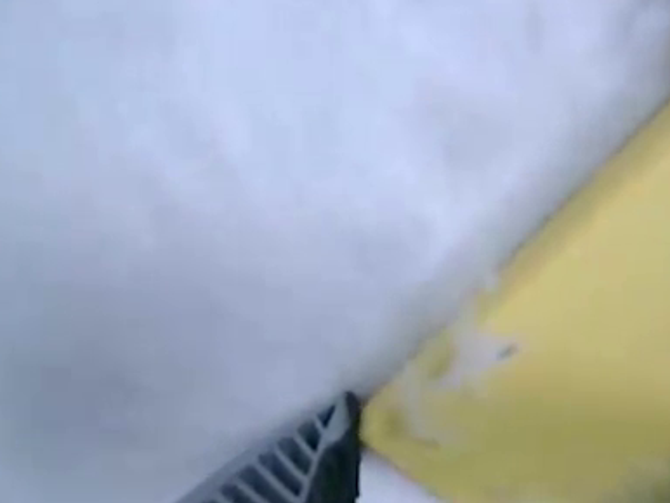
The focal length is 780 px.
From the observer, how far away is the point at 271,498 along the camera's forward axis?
10.2 centimetres

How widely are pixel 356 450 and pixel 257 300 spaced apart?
0.028 metres

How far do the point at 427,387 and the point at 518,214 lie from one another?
3.1cm

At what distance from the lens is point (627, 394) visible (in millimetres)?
116

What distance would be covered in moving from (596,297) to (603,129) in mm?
25

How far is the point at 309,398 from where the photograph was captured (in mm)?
129

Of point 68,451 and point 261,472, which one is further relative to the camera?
point 68,451

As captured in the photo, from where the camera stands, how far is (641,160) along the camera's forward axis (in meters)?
0.108

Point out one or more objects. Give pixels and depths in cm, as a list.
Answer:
- yellow triangle [596, 420]: 11.8 cm

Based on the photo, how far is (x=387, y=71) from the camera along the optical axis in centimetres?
11.2

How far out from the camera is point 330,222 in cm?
12.0

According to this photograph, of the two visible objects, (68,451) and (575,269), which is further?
(68,451)

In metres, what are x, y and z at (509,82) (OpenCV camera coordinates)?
(0.025, -0.024, 0.111)

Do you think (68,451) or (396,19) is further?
(68,451)

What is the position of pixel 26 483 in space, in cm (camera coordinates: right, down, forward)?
(-5.2, 3.9, 13.6)

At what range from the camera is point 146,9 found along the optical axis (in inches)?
4.33

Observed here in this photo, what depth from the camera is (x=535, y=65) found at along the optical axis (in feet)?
0.359

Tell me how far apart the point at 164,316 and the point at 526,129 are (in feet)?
0.204
